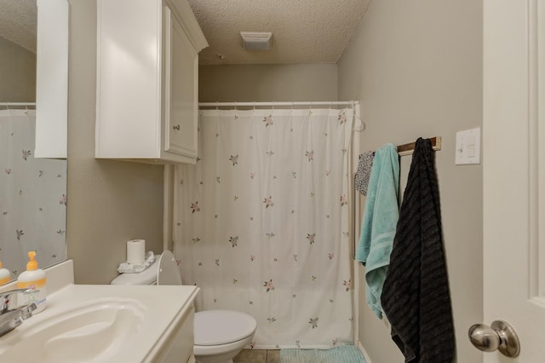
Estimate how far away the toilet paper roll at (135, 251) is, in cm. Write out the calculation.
Edge pixels: (135, 239), (135, 263)
True size ~ 13.6 cm
Size in pixels = 263 - 239 = 24 px
Focal length ~ 270 px
Depth = focal length * true size / size in pixels = 270 * 13.6 / 24 = 153.0 cm
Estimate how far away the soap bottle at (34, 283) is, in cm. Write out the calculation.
Edge pixels: (34, 250), (34, 313)
True size ~ 20.1 cm
Size in pixels = 313 - 250 = 63 px
Depth = focal length * true size / size in pixels = 270 * 20.1 / 63 = 86.1 cm
